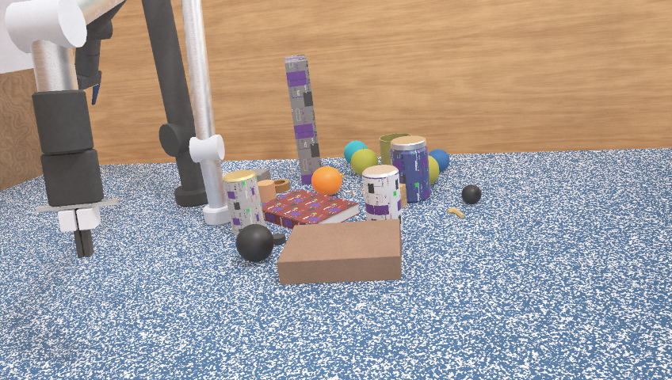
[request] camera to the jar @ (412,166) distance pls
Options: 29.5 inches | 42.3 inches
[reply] 42.3 inches
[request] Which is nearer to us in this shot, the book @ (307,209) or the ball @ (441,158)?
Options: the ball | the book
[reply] the book
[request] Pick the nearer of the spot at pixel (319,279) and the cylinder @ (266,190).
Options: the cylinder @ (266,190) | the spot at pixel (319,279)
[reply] the spot at pixel (319,279)
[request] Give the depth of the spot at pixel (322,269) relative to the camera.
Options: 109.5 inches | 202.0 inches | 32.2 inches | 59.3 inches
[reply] 32.2 inches
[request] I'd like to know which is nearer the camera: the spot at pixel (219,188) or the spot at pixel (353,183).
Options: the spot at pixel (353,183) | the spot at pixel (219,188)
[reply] the spot at pixel (219,188)
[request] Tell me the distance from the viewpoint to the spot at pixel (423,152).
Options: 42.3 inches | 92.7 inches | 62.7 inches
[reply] 42.3 inches
